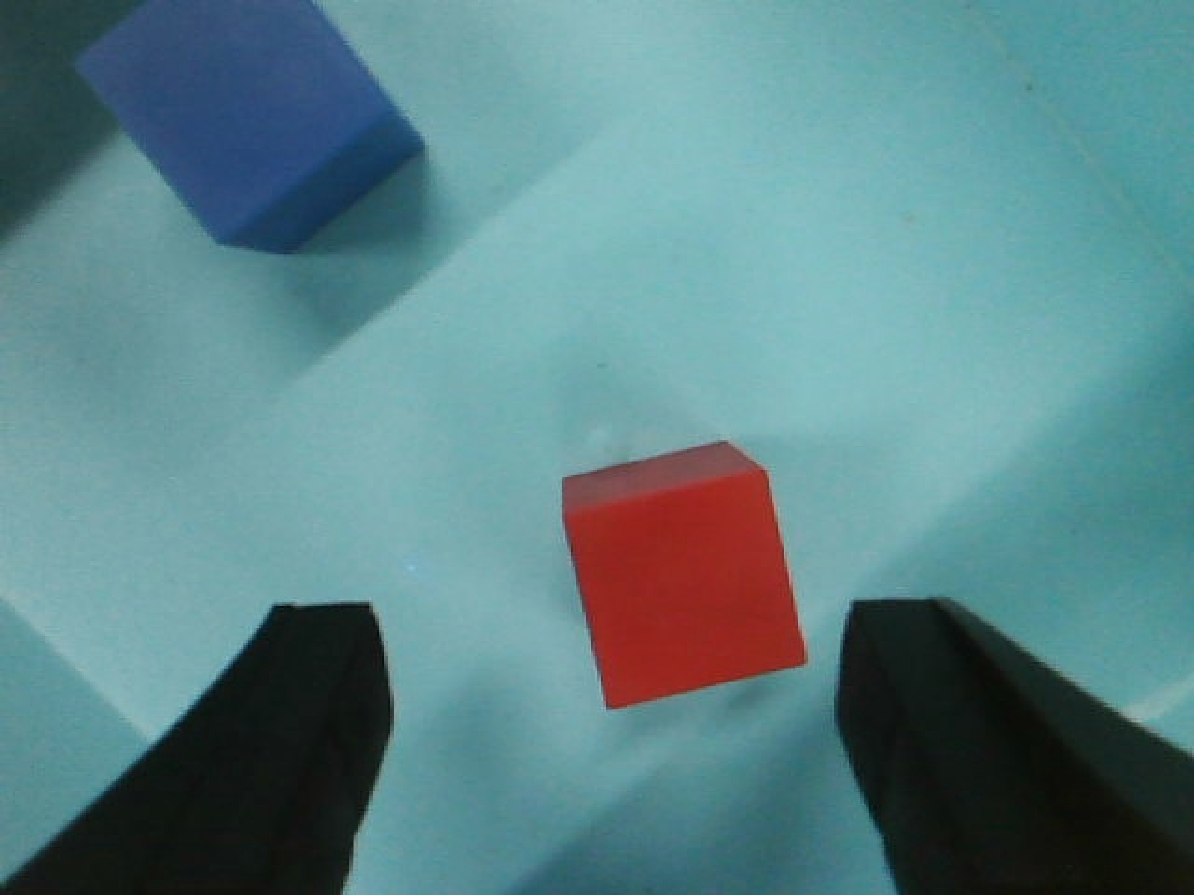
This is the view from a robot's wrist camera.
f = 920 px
Q: If the screen darkens row by row starting at the bottom, which of the blue cube at (252,112) or the red cube at (680,567) goes dark first?
A: The red cube
Q: Ranked by vertical place in the image, with rank 1 nearest the top edge, which of the blue cube at (252,112) or the red cube at (680,567) has the higher-numbered rank?
A: The red cube
Q: Suppose the red cube at (680,567) gets towed away from the blue cube at (252,112). Which side of the red cube at (680,567) is at the front, left or right?
A: Right
Q: Which direction, right or left, would a camera pan that heads toward the blue cube at (252,112)?
A: Left
